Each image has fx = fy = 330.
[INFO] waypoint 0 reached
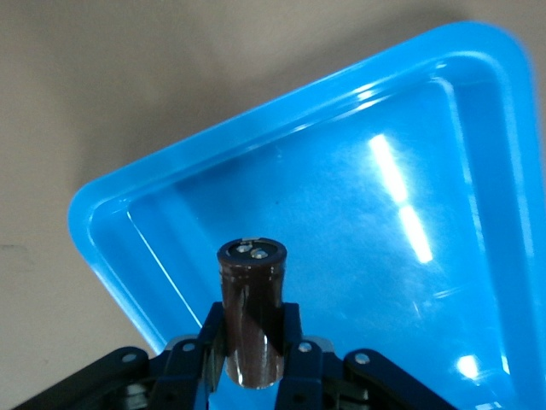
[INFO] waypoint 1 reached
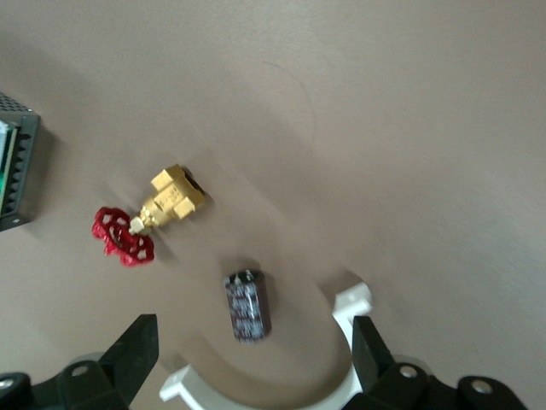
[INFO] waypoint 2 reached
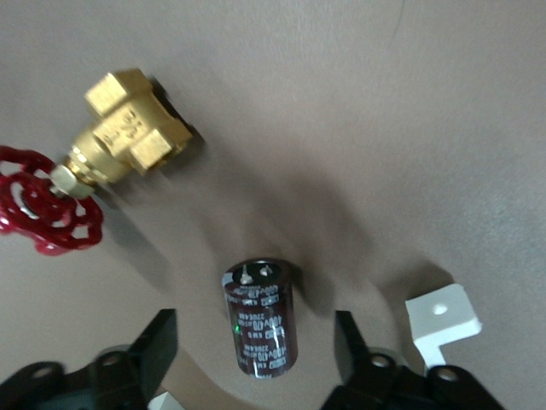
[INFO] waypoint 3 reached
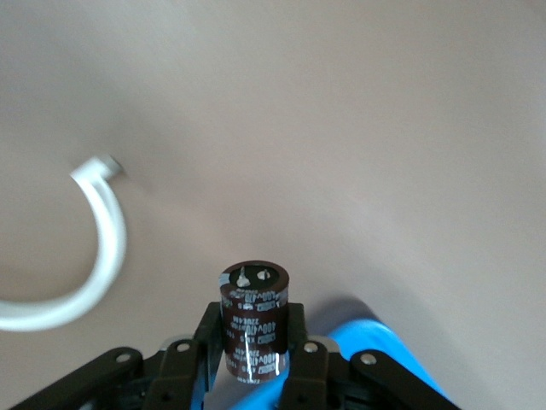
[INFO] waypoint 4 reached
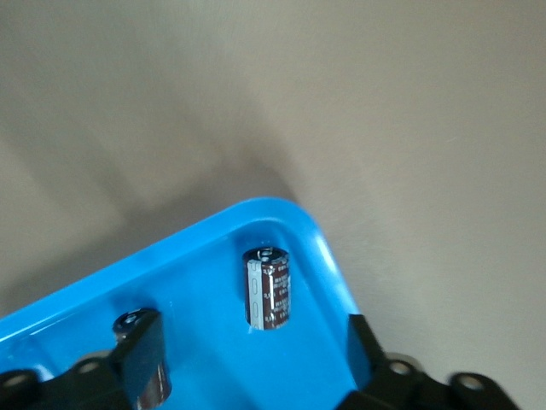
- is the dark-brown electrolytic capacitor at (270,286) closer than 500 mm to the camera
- yes
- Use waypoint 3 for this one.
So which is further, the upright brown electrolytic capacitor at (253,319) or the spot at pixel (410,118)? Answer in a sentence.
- Measured from the camera, the farther of the upright brown electrolytic capacitor at (253,319) and the spot at pixel (410,118) is the spot at pixel (410,118).
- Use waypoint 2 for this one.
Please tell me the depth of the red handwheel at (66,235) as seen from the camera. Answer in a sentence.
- The red handwheel at (66,235) is at a depth of 131 mm.
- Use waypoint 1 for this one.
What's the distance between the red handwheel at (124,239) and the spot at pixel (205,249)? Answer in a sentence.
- A string stretched from the red handwheel at (124,239) to the spot at pixel (205,249) would measure 59 mm.
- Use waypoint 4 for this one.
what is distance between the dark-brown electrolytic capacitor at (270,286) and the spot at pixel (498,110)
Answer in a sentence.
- The estimated distance from the spot at pixel (498,110) to the dark-brown electrolytic capacitor at (270,286) is 183 mm.
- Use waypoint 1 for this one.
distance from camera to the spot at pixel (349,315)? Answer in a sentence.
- Relative to the camera, the spot at pixel (349,315) sits at a depth of 221 mm.
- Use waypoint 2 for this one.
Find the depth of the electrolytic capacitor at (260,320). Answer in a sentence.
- Seen from the camera, the electrolytic capacitor at (260,320) lies at a depth of 137 mm.
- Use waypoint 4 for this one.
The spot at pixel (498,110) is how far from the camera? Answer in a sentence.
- The distance between the camera and the spot at pixel (498,110) comes out to 209 mm.
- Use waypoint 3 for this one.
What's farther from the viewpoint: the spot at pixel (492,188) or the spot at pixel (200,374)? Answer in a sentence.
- Measured from the camera, the farther of the spot at pixel (492,188) and the spot at pixel (200,374) is the spot at pixel (492,188).
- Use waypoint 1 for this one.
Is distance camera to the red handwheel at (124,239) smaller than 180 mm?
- no
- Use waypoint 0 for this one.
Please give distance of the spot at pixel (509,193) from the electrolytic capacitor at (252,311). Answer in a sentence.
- The Euclidean distance from the spot at pixel (509,193) to the electrolytic capacitor at (252,311) measures 154 mm.
